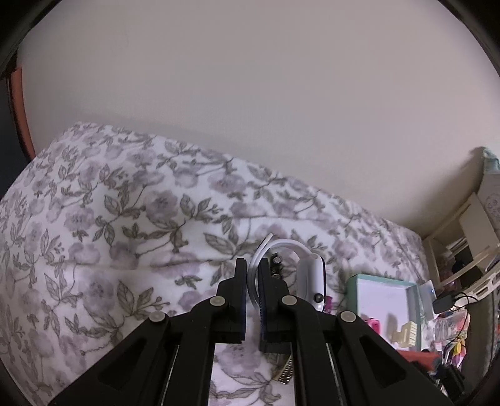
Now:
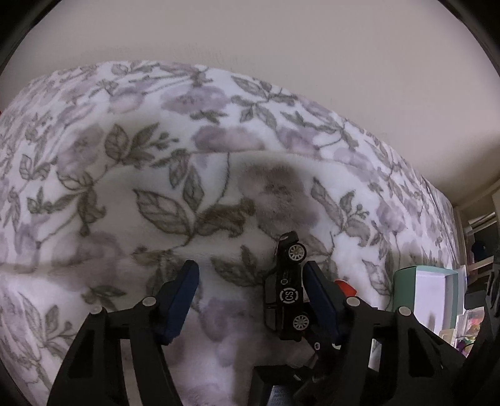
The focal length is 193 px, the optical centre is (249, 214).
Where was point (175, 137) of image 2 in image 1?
[221, 207]
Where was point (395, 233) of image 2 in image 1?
[348, 258]
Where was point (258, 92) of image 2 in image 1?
[263, 177]
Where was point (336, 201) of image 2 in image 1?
[304, 241]
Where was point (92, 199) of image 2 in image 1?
[179, 235]
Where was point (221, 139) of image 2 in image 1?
[245, 210]
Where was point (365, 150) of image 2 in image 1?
[330, 209]
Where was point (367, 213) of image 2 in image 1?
[325, 247]
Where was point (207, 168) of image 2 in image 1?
[240, 226]
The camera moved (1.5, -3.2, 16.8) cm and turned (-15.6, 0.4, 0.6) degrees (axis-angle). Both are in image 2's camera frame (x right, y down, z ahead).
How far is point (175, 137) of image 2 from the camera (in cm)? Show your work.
Match in image 1: (221, 207)
Lens distortion: too large to triangulate
Depth by eye ≈ 15.6 cm
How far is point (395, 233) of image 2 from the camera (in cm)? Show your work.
Match in image 1: (348, 258)
Lens distortion: too large to triangulate
Depth by eye ≈ 18.5 cm
